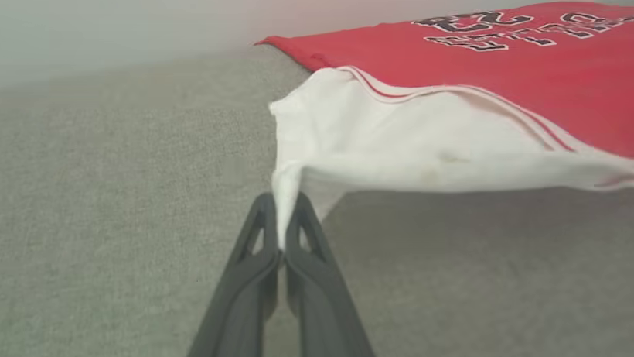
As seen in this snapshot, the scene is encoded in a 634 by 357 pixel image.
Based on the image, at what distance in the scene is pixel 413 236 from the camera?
0.184 m

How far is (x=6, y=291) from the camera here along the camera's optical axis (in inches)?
6.47

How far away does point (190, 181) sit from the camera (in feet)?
0.683

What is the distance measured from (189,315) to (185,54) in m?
0.391

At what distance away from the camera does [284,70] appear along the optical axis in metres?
0.296

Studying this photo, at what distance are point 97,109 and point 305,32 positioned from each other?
0.996ft

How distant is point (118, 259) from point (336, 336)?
147 millimetres

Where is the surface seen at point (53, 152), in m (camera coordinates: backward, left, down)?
(-0.229, 0.166, -0.017)

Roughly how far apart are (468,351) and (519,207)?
0.082 meters

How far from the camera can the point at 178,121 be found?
248 mm

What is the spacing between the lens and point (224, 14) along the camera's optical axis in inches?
17.59

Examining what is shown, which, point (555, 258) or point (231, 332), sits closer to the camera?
point (231, 332)

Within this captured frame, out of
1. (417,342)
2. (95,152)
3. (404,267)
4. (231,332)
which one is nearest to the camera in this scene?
(231,332)

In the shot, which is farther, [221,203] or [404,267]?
[221,203]

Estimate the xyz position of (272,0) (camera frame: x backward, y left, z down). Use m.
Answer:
(-0.453, 0.053, -0.214)

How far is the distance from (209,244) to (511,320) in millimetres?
136

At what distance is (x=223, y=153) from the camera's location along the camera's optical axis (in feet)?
0.735

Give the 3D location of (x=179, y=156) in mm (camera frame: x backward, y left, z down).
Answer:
(-224, 82, -14)

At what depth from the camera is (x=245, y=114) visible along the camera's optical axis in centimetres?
25.1

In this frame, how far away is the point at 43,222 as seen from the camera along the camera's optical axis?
190mm

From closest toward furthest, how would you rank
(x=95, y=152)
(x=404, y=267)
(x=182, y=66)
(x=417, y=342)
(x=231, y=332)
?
1. (x=231, y=332)
2. (x=417, y=342)
3. (x=404, y=267)
4. (x=95, y=152)
5. (x=182, y=66)

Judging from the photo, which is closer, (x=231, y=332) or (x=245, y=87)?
(x=231, y=332)

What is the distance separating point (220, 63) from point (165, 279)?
0.651ft
